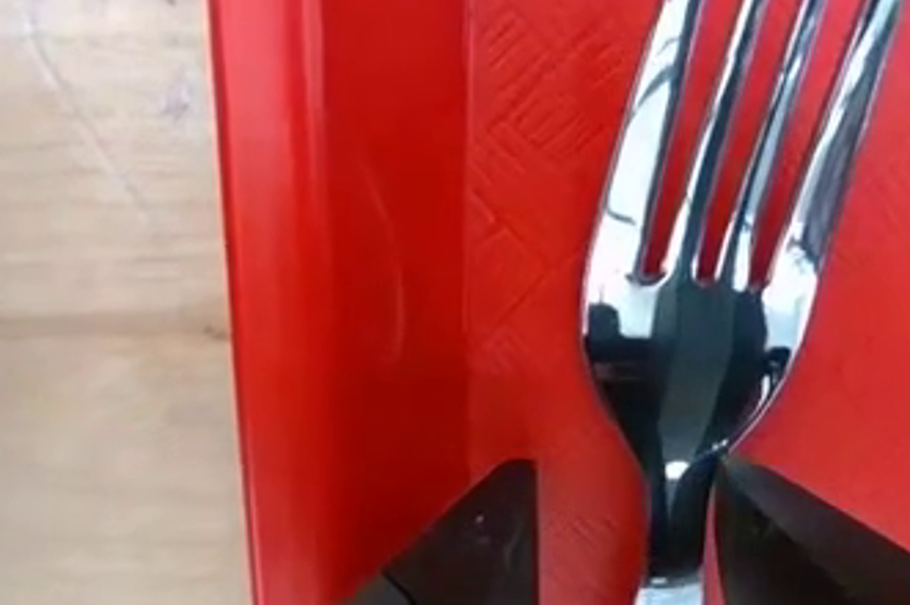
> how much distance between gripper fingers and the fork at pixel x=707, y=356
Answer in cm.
2.2 cm.
